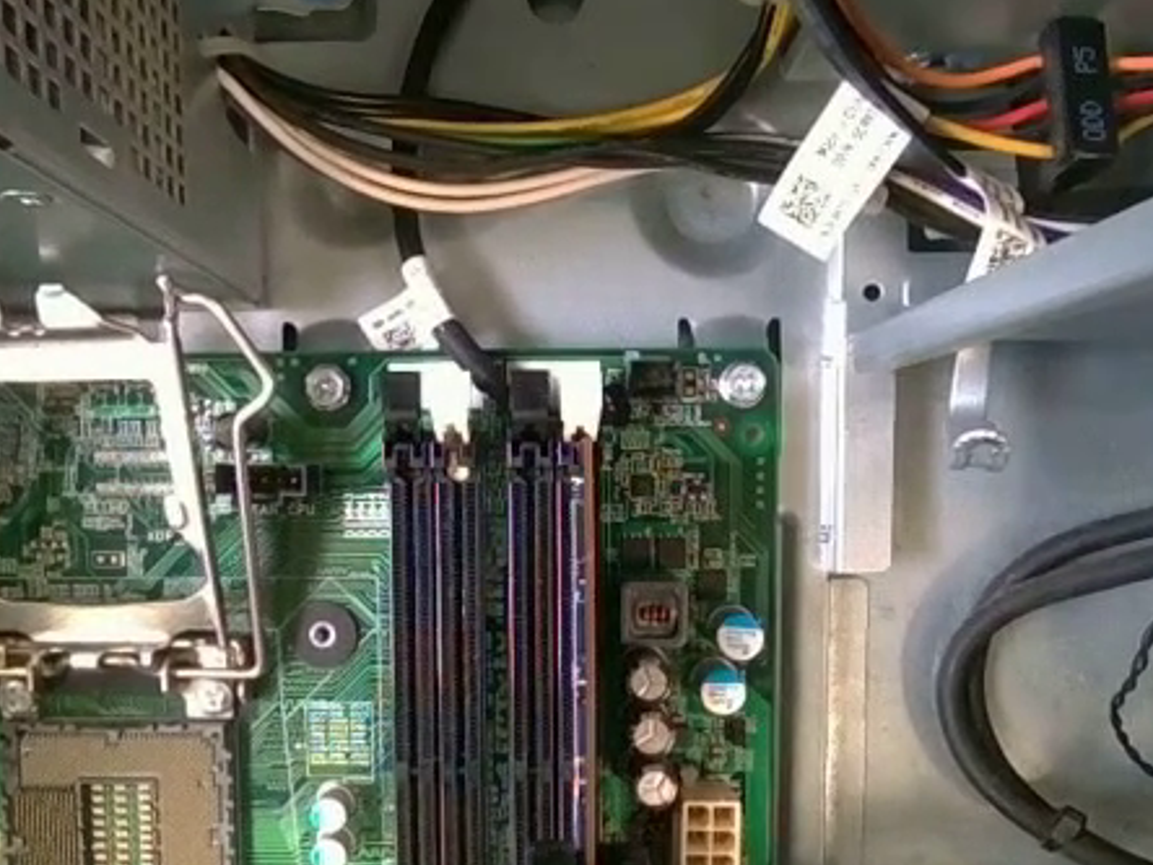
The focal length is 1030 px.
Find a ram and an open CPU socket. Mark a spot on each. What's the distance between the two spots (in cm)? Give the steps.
Ram: at (582, 624), depth ≈ 16.8 cm
Open CPU socket: at (115, 835), depth ≈ 18.6 cm
Difference in the image plane ≈ 9.3 cm
Depth difference = 18.6 - 16.8 = 1.8 cm
Total distance = √(difference in the image plane² + depth difference²) = √(9.3² + 1.8²) = 9.5 cm
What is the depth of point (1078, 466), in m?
0.192
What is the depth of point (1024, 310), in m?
0.117
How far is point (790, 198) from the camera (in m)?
0.153
